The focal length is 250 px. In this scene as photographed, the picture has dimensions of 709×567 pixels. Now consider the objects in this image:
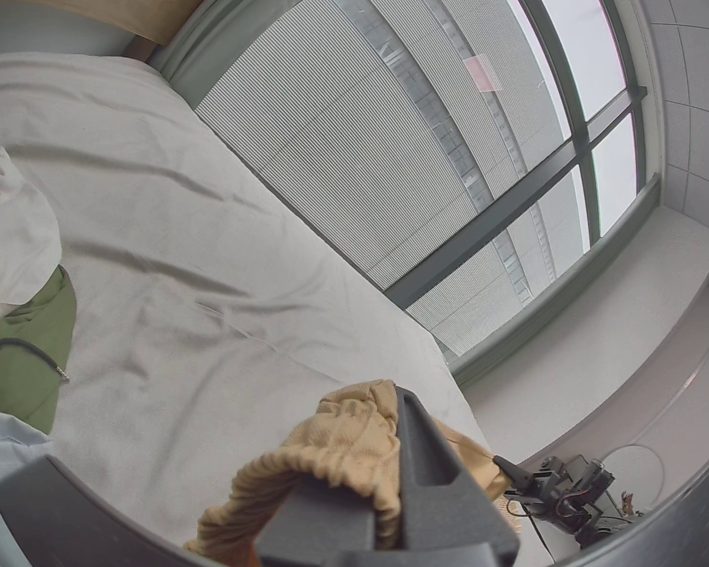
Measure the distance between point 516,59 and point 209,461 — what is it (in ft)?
5.771

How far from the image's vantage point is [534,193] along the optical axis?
1117 mm

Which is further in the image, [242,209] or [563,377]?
[563,377]

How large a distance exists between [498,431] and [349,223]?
6.106 ft

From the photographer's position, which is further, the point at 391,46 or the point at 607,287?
the point at 607,287

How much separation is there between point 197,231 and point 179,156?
0.814 ft

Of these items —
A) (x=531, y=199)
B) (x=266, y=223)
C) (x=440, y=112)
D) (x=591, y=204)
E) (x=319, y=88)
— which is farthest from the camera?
(x=591, y=204)

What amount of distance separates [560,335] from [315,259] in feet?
6.532

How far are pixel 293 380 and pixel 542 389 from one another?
6.467 feet

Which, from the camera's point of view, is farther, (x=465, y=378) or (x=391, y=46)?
(x=465, y=378)

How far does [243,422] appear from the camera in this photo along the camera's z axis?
0.883ft

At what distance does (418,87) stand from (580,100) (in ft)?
3.814

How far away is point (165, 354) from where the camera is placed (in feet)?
0.792

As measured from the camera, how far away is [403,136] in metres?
0.998

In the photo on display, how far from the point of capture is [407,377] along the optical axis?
75.9 centimetres

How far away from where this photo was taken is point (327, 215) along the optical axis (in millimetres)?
1149

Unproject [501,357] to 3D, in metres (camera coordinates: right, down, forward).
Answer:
(1.166, 0.617, 1.742)

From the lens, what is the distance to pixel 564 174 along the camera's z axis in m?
1.067

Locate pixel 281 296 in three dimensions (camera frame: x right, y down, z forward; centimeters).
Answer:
(-15.4, 2.7, 51.4)

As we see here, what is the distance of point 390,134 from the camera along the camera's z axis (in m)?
0.985

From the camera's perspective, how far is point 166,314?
271mm

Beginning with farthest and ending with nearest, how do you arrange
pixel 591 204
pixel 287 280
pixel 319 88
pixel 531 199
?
pixel 591 204
pixel 531 199
pixel 319 88
pixel 287 280

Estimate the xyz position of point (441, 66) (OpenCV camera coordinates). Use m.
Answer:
(0.372, -0.986, 0.823)
